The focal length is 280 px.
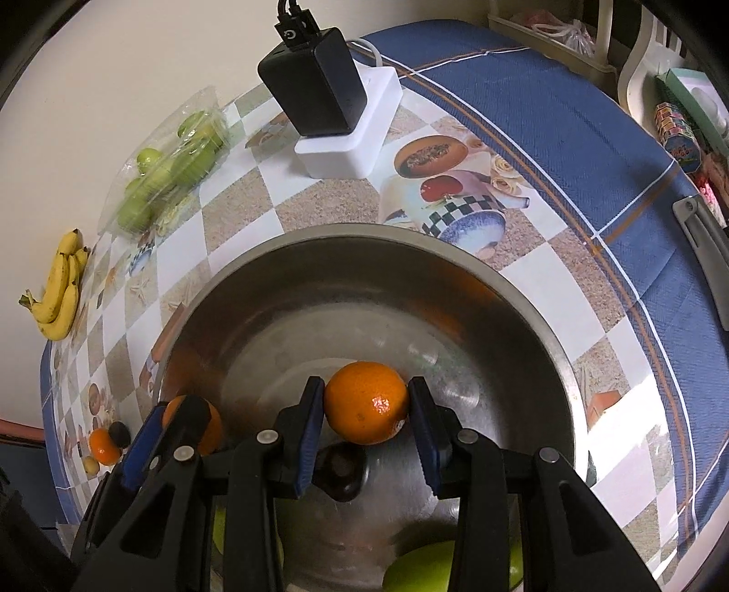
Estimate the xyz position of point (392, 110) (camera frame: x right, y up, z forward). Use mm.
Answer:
(22, 158, 175)

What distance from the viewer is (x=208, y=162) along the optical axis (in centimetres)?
21.3

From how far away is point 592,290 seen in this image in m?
0.115

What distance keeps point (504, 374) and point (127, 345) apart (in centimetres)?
31.1

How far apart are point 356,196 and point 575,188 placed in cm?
14.8

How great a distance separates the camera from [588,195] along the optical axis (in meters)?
0.126

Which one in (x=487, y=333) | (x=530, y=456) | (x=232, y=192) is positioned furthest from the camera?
(x=232, y=192)

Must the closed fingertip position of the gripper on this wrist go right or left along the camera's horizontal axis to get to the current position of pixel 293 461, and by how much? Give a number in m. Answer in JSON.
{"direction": "left", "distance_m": 0.021}

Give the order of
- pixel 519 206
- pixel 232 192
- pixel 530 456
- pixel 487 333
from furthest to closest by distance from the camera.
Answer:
pixel 232 192
pixel 519 206
pixel 487 333
pixel 530 456

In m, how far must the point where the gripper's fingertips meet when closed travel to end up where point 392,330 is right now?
0.033

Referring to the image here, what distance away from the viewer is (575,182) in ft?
0.428

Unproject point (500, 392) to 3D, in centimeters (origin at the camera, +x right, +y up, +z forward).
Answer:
(6.3, -3.6, 11.4)

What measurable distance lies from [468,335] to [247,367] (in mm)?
125

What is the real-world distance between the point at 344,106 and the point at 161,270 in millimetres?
210

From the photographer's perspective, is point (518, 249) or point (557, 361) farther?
point (518, 249)

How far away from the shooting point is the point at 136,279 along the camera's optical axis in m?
0.221

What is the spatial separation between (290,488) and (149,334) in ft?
0.707

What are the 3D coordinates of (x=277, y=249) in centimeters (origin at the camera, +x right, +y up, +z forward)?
(-4.4, 3.2, 13.4)

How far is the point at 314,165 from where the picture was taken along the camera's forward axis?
0.170 meters

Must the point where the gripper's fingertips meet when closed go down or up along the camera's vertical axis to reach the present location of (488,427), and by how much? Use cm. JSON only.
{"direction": "down", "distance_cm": 1.8}

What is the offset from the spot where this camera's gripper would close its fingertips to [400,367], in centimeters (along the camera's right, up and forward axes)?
(1.7, 1.0, 0.6)

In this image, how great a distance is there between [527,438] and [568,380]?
0.118 feet

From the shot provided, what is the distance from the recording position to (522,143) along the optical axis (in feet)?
0.483

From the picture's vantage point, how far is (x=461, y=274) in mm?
110

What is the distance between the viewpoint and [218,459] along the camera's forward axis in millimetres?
69

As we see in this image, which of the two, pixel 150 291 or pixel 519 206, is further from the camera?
pixel 150 291

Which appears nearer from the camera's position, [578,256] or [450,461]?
[450,461]
